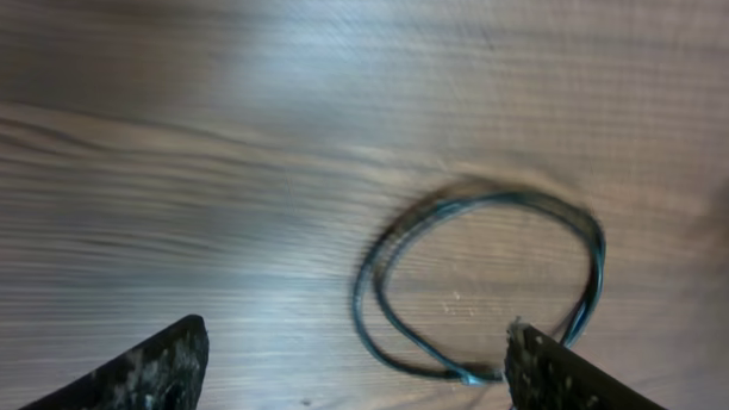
**How long would a straight line from pixel (369,100) to pixel (173,273) be?
A) 7.0 centimeters B) 12.2 centimeters C) 4.0 centimeters D) 21.4 centimeters**
B)

**Quick one: how much further out is pixel (369,100) than pixel (136,85)?
A) 2.9 centimeters B) 1.5 centimeters**
A)

**Compared to pixel (45,4), how much farther from the lens is pixel (235,294)?
A) 33.2 centimeters B) 19.2 centimeters C) 6.4 centimeters D) 11.1 centimeters**
C)

**How much is the distance from pixel (412,134) to pixel (558,157)?
A) 15.6 centimeters B) 9.4 centimeters**
B)

**What depth would a depth sensor at the camera report for pixel (558,157)?
A) 12.4 centimeters B) 22.2 centimeters**
B)

**What is the depth value of pixel (173,273)?
A) 31.5 centimeters B) 18.1 centimeters**
B)

